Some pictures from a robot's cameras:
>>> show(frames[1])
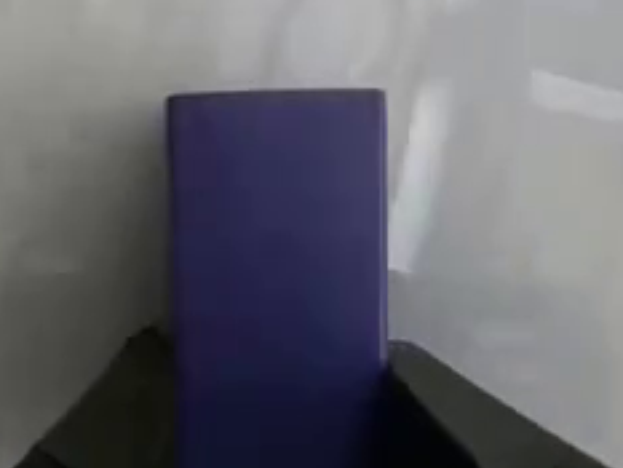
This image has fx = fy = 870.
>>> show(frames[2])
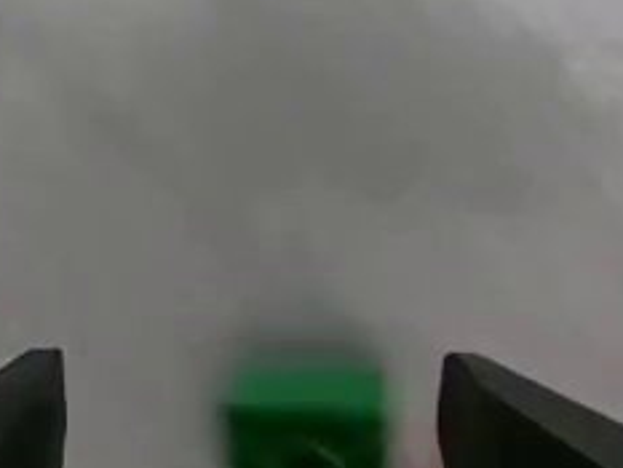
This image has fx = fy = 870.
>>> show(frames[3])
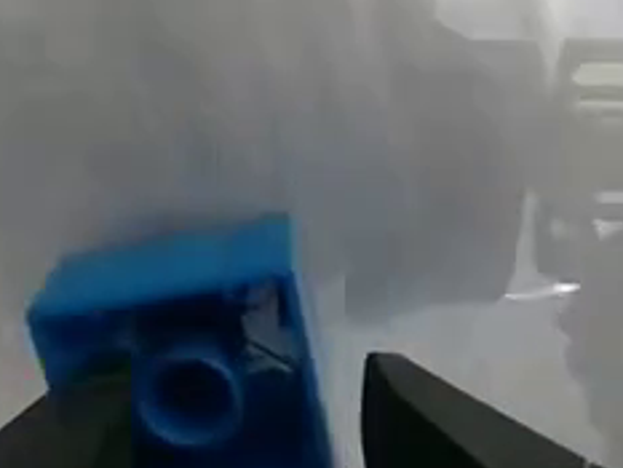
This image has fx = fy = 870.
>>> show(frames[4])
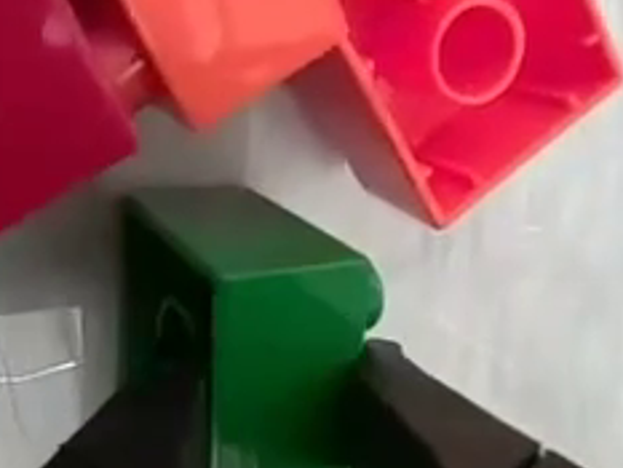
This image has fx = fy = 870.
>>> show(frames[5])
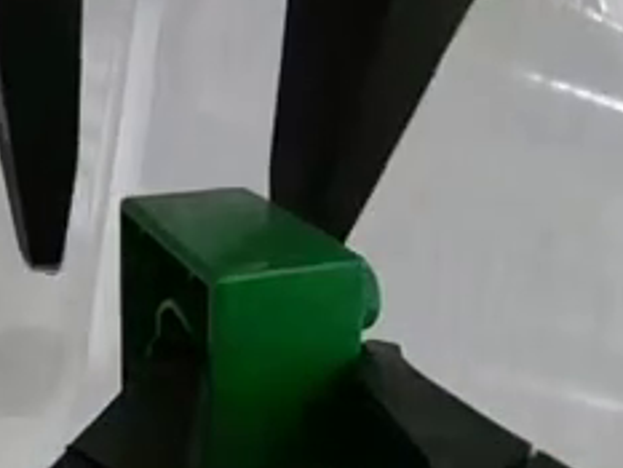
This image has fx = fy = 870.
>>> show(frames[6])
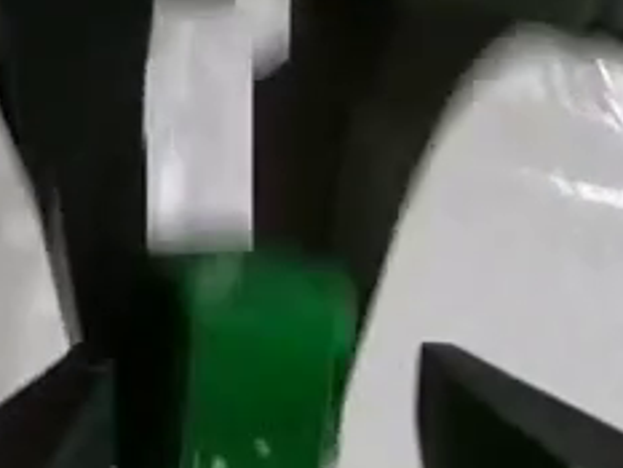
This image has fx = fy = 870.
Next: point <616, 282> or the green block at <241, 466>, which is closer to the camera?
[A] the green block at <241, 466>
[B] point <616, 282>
A
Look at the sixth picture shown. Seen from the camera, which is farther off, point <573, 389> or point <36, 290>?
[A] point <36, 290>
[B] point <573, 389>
B
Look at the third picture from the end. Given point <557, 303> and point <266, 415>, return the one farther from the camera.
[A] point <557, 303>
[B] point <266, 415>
A
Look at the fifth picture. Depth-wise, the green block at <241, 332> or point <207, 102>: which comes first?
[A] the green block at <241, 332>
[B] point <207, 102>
A
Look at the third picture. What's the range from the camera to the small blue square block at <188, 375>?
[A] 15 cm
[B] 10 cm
B
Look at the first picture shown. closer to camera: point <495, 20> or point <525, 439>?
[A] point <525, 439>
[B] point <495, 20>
A
